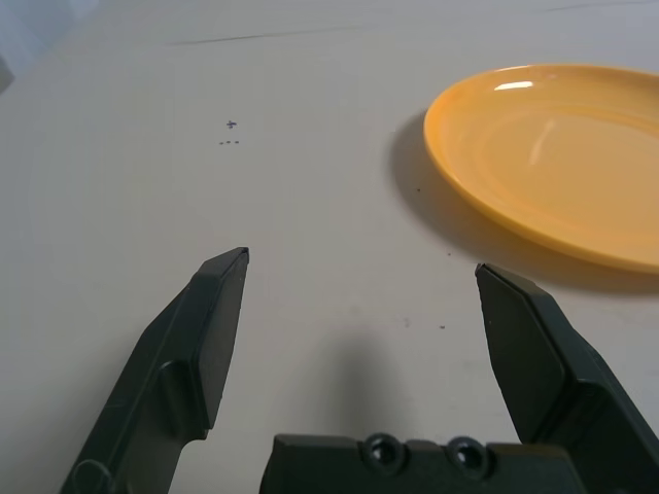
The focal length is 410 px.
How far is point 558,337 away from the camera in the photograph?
0.282ft

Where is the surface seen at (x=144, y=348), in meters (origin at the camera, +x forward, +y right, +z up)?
(0.080, -0.037, -0.020)

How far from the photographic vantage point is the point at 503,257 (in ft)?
0.65

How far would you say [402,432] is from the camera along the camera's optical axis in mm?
146

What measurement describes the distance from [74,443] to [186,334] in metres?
0.11

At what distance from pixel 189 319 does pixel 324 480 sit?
46 mm

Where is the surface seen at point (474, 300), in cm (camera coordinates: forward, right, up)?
(18.2, 6.5, -2.3)

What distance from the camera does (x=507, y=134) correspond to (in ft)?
0.85

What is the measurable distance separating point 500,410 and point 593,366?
0.256ft

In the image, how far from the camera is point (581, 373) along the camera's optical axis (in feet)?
0.25

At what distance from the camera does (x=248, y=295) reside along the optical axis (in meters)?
0.20

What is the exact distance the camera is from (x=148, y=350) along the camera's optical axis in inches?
3.13

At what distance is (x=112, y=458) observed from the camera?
6.1 cm

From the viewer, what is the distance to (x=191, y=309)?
90 millimetres

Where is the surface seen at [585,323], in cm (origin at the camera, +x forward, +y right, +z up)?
(16.8, 10.7, -3.1)
